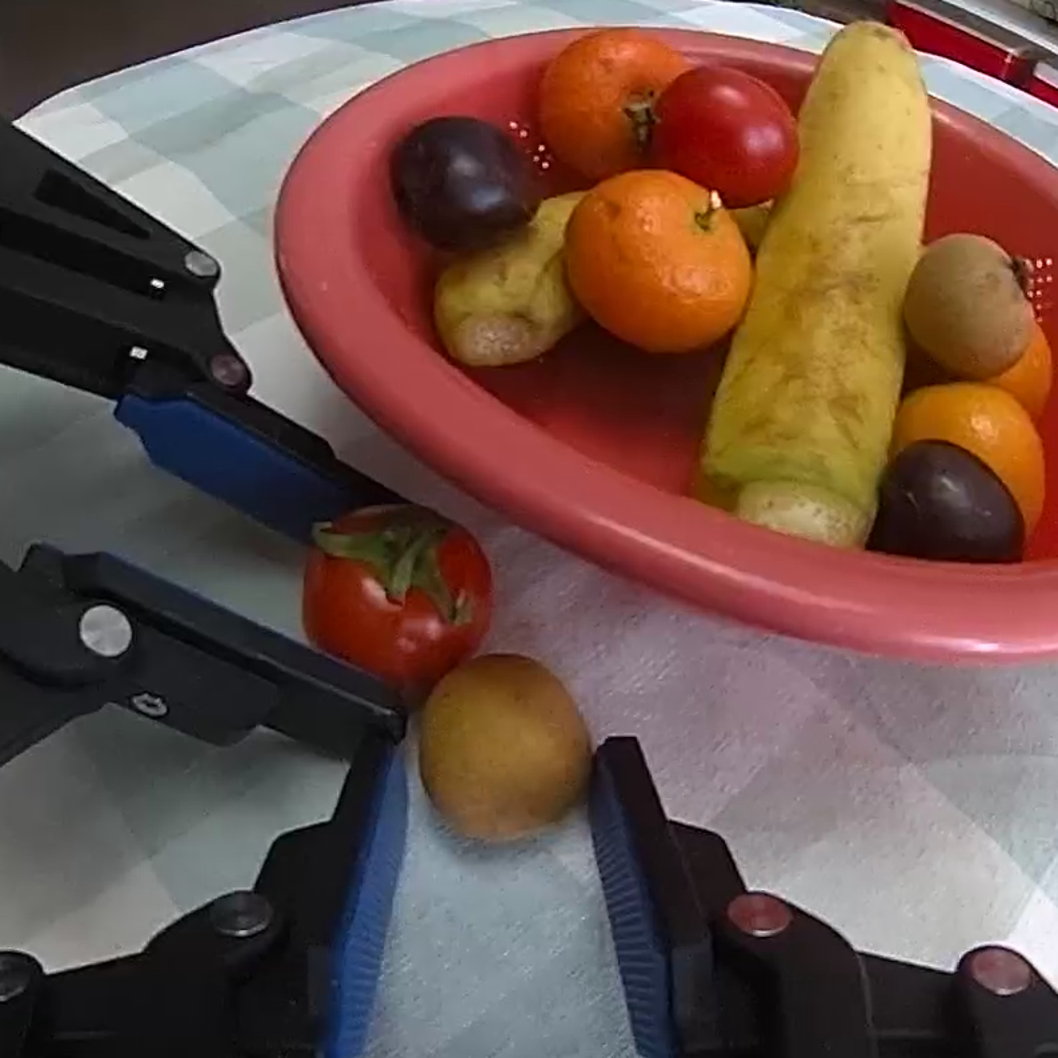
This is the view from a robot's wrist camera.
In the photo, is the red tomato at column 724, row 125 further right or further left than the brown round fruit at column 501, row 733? Right
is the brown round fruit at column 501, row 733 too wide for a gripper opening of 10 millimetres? Yes
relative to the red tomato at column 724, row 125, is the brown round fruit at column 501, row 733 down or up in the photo Down
